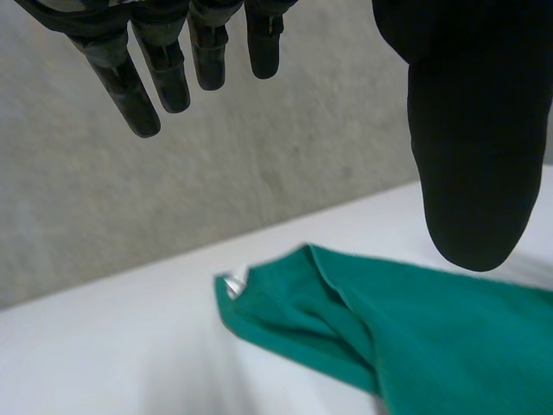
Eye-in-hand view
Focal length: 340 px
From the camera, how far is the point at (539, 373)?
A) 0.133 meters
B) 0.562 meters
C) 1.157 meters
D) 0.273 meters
D
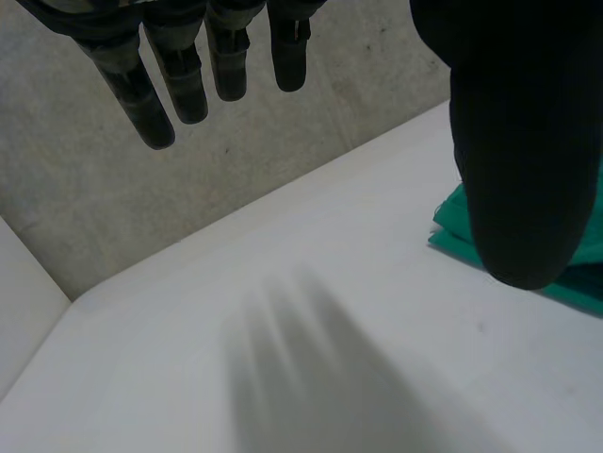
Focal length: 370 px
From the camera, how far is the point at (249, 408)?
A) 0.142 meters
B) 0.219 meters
B
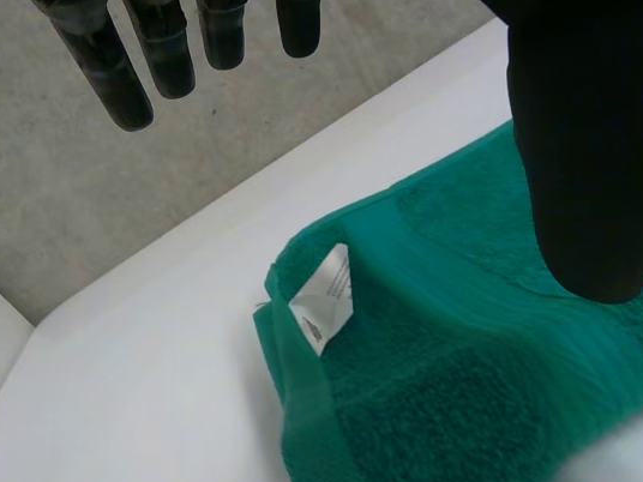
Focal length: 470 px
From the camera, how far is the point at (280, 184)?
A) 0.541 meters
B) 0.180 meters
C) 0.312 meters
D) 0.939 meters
A
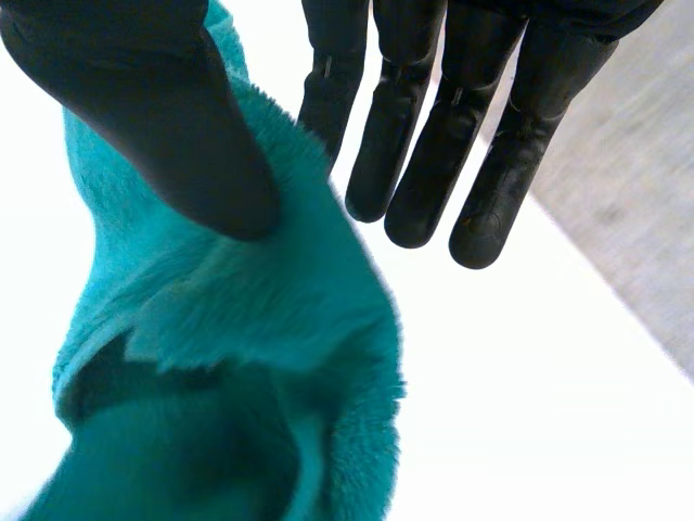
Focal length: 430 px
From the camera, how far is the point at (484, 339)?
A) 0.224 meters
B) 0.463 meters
B
